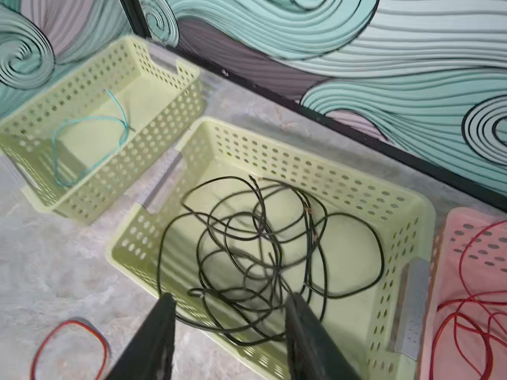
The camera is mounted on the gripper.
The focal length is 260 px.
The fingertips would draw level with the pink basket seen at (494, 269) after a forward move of 15 centimetres.
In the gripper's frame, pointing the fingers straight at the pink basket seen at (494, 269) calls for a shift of 31 centimetres right and 15 centimetres down.
